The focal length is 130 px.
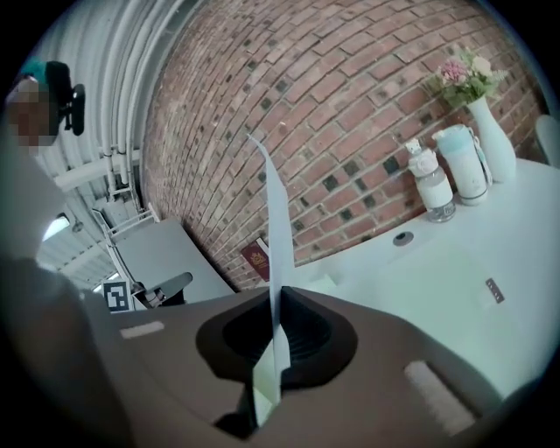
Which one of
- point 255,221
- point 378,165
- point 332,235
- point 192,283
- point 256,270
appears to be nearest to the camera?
point 378,165

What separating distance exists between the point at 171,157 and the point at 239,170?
0.674m

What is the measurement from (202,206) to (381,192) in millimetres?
890

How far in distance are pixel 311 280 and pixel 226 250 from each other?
0.619 metres

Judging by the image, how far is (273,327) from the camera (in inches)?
3.63

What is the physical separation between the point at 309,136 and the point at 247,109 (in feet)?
0.858

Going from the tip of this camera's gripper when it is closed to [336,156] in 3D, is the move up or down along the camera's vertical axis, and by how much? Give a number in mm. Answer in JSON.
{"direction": "up", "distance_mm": 245}

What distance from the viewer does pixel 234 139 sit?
0.461m

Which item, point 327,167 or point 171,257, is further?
point 171,257

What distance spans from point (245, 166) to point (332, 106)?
370 millimetres

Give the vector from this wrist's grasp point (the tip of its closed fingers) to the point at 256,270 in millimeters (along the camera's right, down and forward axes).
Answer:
(-135, 209, 563)

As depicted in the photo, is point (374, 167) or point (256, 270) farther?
point (256, 270)

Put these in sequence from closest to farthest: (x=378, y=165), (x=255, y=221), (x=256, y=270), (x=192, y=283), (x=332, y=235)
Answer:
(x=378, y=165)
(x=332, y=235)
(x=255, y=221)
(x=256, y=270)
(x=192, y=283)

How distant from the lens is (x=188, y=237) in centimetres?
85.9

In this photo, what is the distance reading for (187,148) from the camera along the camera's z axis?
23.52 inches

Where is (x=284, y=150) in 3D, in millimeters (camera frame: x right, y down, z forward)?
(4, -236, 406)

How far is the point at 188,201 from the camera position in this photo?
2.627 feet

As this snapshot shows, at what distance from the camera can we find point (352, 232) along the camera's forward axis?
16.70 inches

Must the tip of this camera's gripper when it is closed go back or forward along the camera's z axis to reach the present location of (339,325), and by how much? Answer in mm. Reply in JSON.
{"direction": "back", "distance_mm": 56}

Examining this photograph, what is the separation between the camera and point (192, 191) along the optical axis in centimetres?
73.1

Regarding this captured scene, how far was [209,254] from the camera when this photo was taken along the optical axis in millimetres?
970

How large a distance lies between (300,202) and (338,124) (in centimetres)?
27.4

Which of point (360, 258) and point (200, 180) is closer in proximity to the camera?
point (360, 258)

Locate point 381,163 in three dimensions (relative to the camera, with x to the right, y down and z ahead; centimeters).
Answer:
(27.4, -16.3, 30.1)

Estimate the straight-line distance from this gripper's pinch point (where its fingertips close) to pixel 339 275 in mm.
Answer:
323

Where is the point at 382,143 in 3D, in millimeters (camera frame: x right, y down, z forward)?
(270, -211, 279)

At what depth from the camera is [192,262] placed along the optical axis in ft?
2.641
